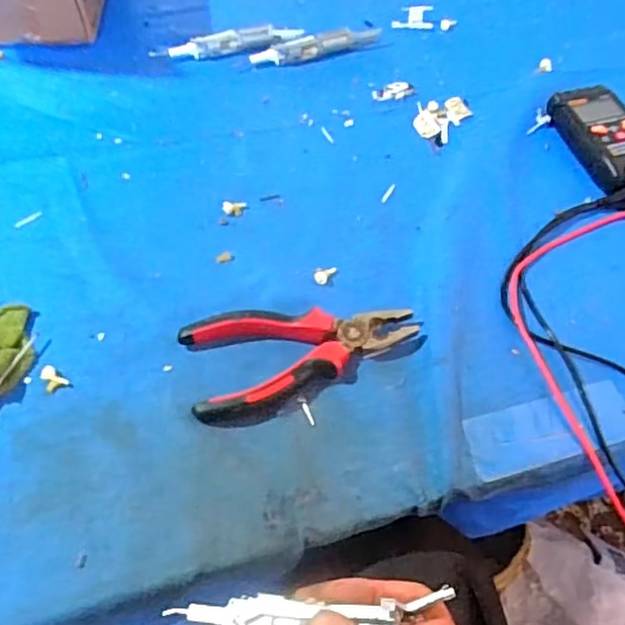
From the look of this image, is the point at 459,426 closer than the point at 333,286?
Yes

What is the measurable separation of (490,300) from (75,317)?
0.983 ft

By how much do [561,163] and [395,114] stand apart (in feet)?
0.495

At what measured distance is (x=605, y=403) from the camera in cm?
41.8

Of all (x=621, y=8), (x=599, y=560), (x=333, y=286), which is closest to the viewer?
(x=333, y=286)

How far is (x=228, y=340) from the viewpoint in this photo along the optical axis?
43.6 centimetres

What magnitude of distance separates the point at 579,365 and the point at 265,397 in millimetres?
215

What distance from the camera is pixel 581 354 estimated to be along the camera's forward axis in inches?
17.08

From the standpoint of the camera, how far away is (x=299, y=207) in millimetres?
516

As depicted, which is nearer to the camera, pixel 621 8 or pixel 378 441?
pixel 378 441

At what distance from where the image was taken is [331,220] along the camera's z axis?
510mm

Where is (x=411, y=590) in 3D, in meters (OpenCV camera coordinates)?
(0.048, 0.134, 0.305)

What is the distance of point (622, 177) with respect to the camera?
1.666 ft

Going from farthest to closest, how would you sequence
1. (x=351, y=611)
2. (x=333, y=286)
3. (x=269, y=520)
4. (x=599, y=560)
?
(x=599, y=560) → (x=333, y=286) → (x=269, y=520) → (x=351, y=611)

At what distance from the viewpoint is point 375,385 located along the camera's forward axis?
0.421m

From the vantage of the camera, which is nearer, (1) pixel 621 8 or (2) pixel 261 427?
(2) pixel 261 427

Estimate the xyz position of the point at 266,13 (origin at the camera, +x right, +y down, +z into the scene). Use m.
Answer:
(-0.049, -0.317, 0.669)

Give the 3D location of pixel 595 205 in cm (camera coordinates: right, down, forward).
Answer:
(22.9, -8.6, 51.0)

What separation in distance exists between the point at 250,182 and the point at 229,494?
10.29 inches

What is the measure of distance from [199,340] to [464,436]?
187mm

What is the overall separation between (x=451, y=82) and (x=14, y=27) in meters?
0.424

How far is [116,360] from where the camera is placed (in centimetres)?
43.2

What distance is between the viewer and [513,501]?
0.555m
